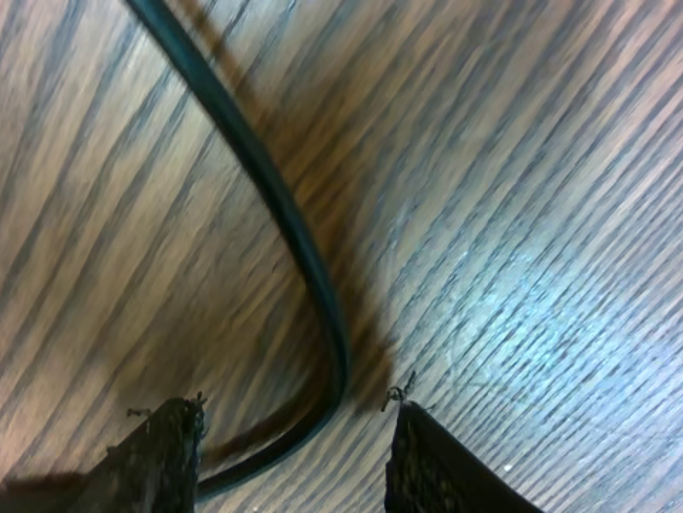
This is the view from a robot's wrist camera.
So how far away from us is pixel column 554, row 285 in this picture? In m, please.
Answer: About 0.097 m
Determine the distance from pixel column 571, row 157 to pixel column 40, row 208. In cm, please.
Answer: About 10.2 cm
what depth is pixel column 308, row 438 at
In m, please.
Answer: About 0.108 m
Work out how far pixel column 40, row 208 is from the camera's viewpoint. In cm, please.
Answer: About 8.6 cm
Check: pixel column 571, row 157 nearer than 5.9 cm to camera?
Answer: Nope
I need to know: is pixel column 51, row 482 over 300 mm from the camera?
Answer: Nope
